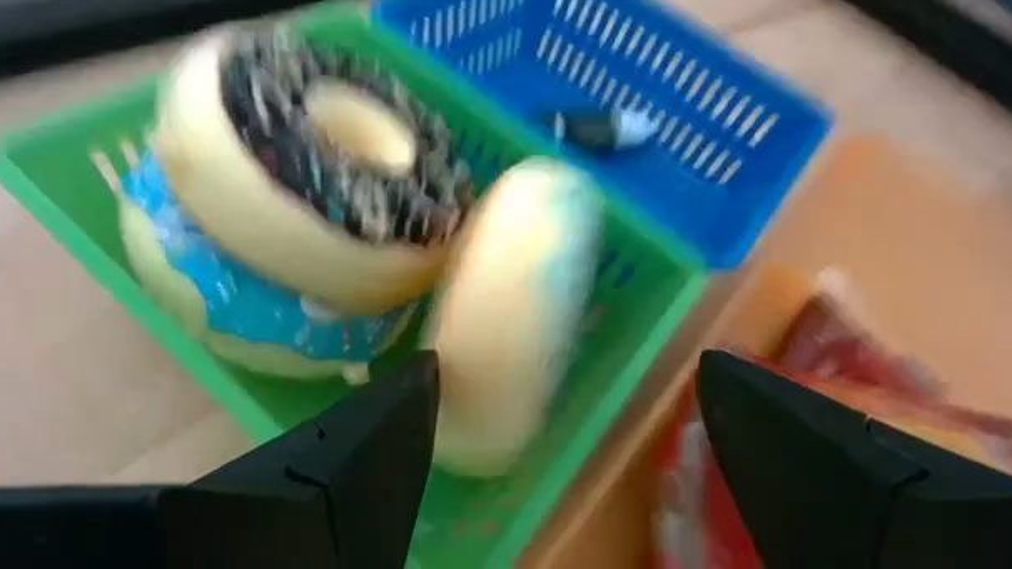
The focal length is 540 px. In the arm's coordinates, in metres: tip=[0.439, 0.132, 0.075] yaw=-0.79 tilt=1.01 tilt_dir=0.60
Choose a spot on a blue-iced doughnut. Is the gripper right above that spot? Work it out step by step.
Blue-iced doughnut: pixel (231, 294)
Where the gripper would land: (563, 375)
Offset right in the image ~ -0.072 m
Offset up in the image ~ 0.019 m
Image right, in the arm's axes = (cos(yaw), sin(yaw)) = (cos(-0.79), sin(-0.79)) = (0.704, -0.710)
Image up, in the arm's axes = (-sin(yaw), cos(yaw)) = (0.710, 0.704)
Move = offset right * image right + offset up * image up = -0.072 * (0.704, -0.710) + 0.019 * (0.710, 0.704) = (-0.037, 0.064) m
Target = tip + move = (0.439, 0.132) + (-0.037, 0.064) = (0.402, 0.196) m
Length of the move = sqrt((-0.037)**2 + 0.064**2) = 0.074 m
Lined up (within 0.02 m)? 0.074 >= 0.02, so no
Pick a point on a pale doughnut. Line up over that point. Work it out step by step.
Pale doughnut: pixel (506, 311)
Where the gripper would land: (563, 375)
Offset right in the image ~ -0.015 m
Offset up in the image ~ 0.008 m
Image right, in the arm's axes = (cos(yaw), sin(yaw)) = (cos(-0.79), sin(-0.79)) = (0.704, -0.710)
Image up, in the arm's axes = (-sin(yaw), cos(yaw)) = (0.710, 0.704)
Move = offset right * image right + offset up * image up = -0.015 * (0.704, -0.710) + 0.008 * (0.710, 0.704) = (-0.005, 0.016) m
Target = tip + move = (0.439, 0.132) + (-0.005, 0.016) = (0.434, 0.148) m
Length of the move = sqrt((-0.005)**2 + 0.016**2) = 0.017 m
Lined up before the move (within 0.02 m)? 0.017 < 0.02, so yes
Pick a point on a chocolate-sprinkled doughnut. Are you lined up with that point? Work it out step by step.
Chocolate-sprinkled doughnut: pixel (323, 161)
Where the gripper would land: (563, 375)
Offset right in the image ~ -0.056 m
Offset up in the image ~ 0.040 m
Image right, in the arm's axes = (cos(yaw), sin(yaw)) = (cos(-0.79), sin(-0.79)) = (0.704, -0.710)
Image up, in the arm's axes = (-sin(yaw), cos(yaw)) = (0.710, 0.704)
Move = offset right * image right + offset up * image up = -0.056 * (0.704, -0.710) + 0.040 * (0.710, 0.704) = (-0.011, 0.068) m
Target = tip + move = (0.439, 0.132) + (-0.011, 0.068) = (0.428, 0.200) m
Length of the move = sqrt((-0.011)**2 + 0.068**2) = 0.069 m
Lined up (within 0.02 m)? 0.069 >= 0.02, so no
